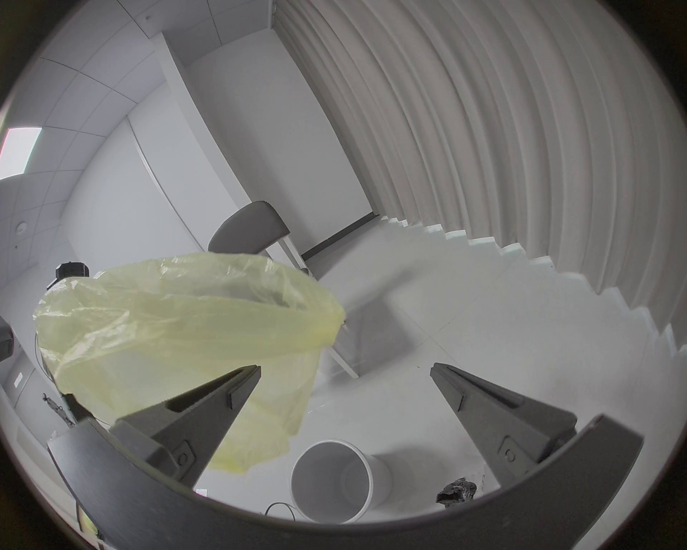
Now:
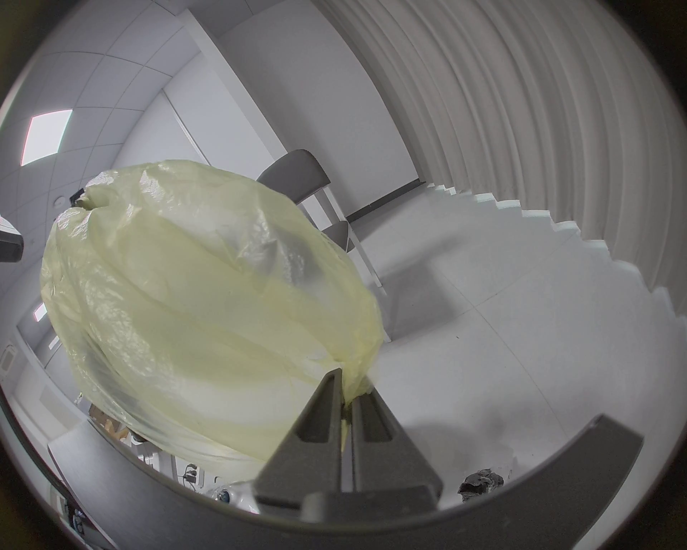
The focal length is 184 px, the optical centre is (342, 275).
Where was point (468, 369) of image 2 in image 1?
[431, 394]
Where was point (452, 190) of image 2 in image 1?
[404, 222]
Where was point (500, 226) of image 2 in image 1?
[449, 255]
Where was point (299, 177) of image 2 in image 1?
[259, 228]
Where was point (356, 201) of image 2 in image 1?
[313, 235]
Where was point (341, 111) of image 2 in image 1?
[298, 149]
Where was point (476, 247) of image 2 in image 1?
[428, 279]
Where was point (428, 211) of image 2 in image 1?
[383, 245]
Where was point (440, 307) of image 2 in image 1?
[400, 339]
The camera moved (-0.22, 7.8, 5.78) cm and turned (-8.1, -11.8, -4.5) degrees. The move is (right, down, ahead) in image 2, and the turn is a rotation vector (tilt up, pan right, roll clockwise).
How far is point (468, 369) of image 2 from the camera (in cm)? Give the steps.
Match in image 1: (431, 394)
Lens distortion: too large to triangulate
Depth ≈ 47.0 cm
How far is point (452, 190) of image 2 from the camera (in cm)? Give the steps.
Match in image 1: (404, 222)
Lens distortion: too large to triangulate
Depth ≈ 144.0 cm
